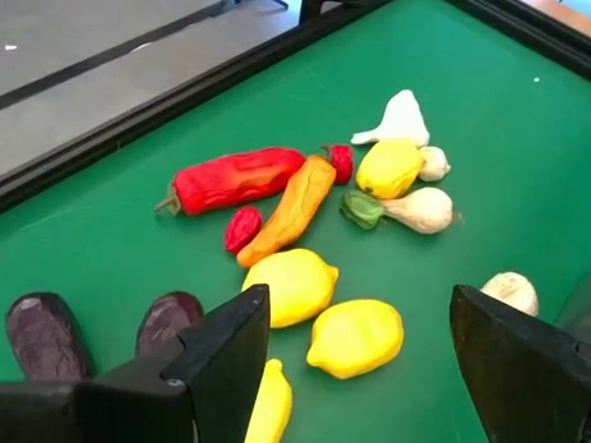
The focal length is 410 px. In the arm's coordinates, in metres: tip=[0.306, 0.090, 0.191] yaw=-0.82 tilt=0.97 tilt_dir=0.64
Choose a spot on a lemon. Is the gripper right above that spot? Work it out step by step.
Lemon: at (295, 272)
Spot straight below the gripper: (286, 424)
Gap right in the picture: about 0.000 m
Gap up in the picture: about 0.093 m
Picture right, in the arm's axes = (cos(yaw), sin(yaw)) = (cos(-0.82), sin(-0.82)) = (0.682, -0.731)
Picture up, in the arm's axes = (-sin(yaw), cos(yaw)) = (0.731, 0.682)
Move = gap right * picture right + gap up * picture up = 0.000 * (0.682, -0.731) + 0.093 * (0.731, 0.682) = (0.068, 0.063) m
Target = tip + move = (0.306, 0.090) + (0.068, 0.063) = (0.374, 0.153) m
Distance to move = sqrt(0.068^2 + 0.063^2) = 0.093 m
Lined up (within 0.02 m)? 0.093 >= 0.02, so no
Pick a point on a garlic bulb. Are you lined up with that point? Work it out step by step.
Garlic bulb: at (507, 287)
Spot straight below the gripper: (286, 424)
Gap right in the picture: about 0.167 m
Gap up in the picture: about 0.101 m
Picture right, in the arm's axes = (cos(yaw), sin(yaw)) = (cos(-0.82), sin(-0.82)) = (0.682, -0.731)
Picture up, in the arm's axes = (-sin(yaw), cos(yaw)) = (0.731, 0.682)
Move = gap right * picture right + gap up * picture up = 0.167 * (0.682, -0.731) + 0.101 * (0.731, 0.682) = (0.188, -0.053) m
Target = tip + move = (0.306, 0.090) + (0.188, -0.053) = (0.494, 0.037) m
Distance to move = sqrt(0.188^2 + (-0.053)^2) = 0.195 m
Lined up (within 0.02 m)? 0.195 >= 0.02, so no
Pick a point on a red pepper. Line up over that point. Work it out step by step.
Red pepper: at (240, 178)
Spot straight below the gripper: (286, 424)
Gap right in the picture: about -0.046 m
Gap up in the picture: about 0.182 m
Picture right, in the arm's axes = (cos(yaw), sin(yaw)) = (cos(-0.82), sin(-0.82)) = (0.682, -0.731)
Picture up, in the arm's axes = (-sin(yaw), cos(yaw)) = (0.731, 0.682)
Move = gap right * picture right + gap up * picture up = -0.046 * (0.682, -0.731) + 0.182 * (0.731, 0.682) = (0.102, 0.158) m
Target = tip + move = (0.306, 0.090) + (0.102, 0.158) = (0.408, 0.248) m
Distance to move = sqrt(0.102^2 + 0.158^2) = 0.188 m
Lined up already (within 0.02 m)? 0.188 >= 0.02, so no
